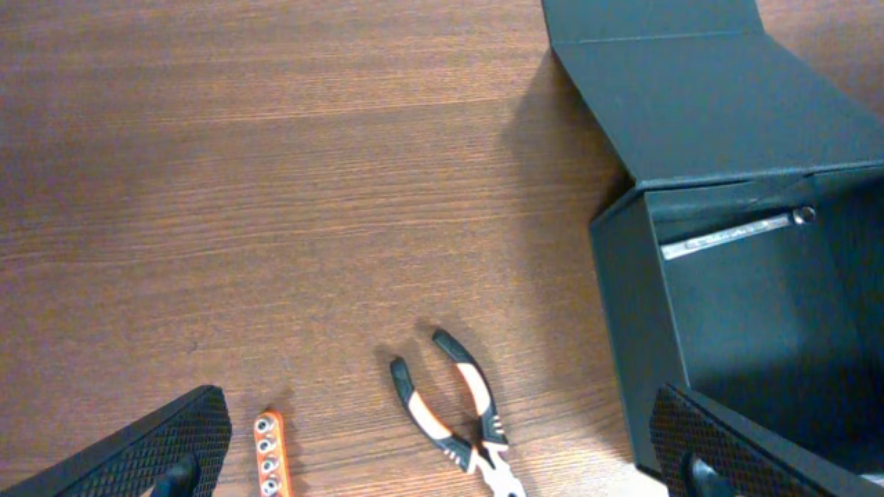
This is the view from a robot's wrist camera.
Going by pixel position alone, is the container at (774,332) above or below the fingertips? above
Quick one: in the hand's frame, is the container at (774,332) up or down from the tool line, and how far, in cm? 13.6 cm down
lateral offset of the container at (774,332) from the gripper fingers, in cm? 25.6 cm right
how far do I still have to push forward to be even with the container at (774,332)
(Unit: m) 0.210 m
